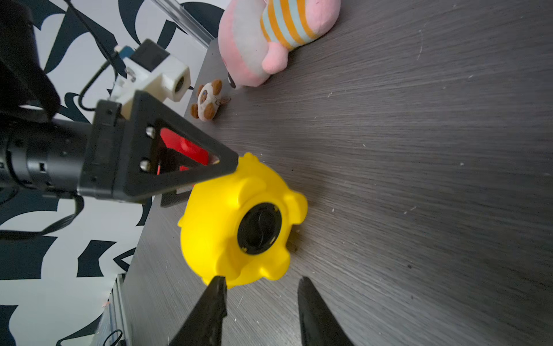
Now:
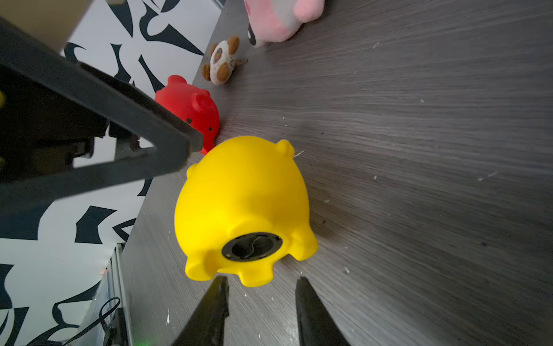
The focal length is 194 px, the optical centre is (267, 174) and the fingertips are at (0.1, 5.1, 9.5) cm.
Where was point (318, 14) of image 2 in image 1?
[283, 67]
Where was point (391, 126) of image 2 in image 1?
[343, 165]
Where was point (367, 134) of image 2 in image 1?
[325, 172]
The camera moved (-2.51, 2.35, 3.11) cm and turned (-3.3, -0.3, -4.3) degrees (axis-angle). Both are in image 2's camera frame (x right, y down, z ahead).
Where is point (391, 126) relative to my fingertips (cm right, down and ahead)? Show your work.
Same point in image 1: (343, 165)
Lens distortion: small
With the camera's turn undone = (343, 165) rotated by (3.3, 0.3, 4.3) degrees = (345, 160)
Parallax in x = 345 - 391 = -46 px
Pixels from centre = 345 - 267 = 78 px
Depth = (focal length * move right - pixels from centre * move ahead) / parallax = (194 * (-2.51) - 78 * 3.11) / (-46) = (-486.94 - 242.58) / (-46) = -729.52 / (-46) = 15.9 cm
Right of the camera: about 10.2 cm
Down from the camera: about -3.7 cm
Offset = (right, down, depth) - fingertips = (10.2, -3.7, 15.9) - (0.1, 5.1, 9.5) = (10.1, -8.8, 6.4) cm
Between the fingers? no
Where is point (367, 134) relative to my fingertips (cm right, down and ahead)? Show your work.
Same point in image 1: (325, 172)
Lens distortion: small
With the camera's turn undone = (325, 172) rotated by (3.3, 0.3, 4.3) degrees = (327, 165)
Parallax in x = 327 - 367 = -40 px
Pixels from centre = 327 - 267 = 60 px
Depth = (focal length * move right - pixels from centre * move ahead) / parallax = (194 * (-2.51) - 60 * 3.11) / (-40) = (-486.94 - 186.6) / (-40) = -673.54 / (-40) = 16.8 cm
Right of the camera: about 8.6 cm
Down from the camera: about -3.2 cm
Offset = (right, down, depth) - fingertips = (8.6, -3.2, 16.8) - (0.1, 5.1, 9.5) = (8.5, -8.3, 7.3) cm
Between the fingers? no
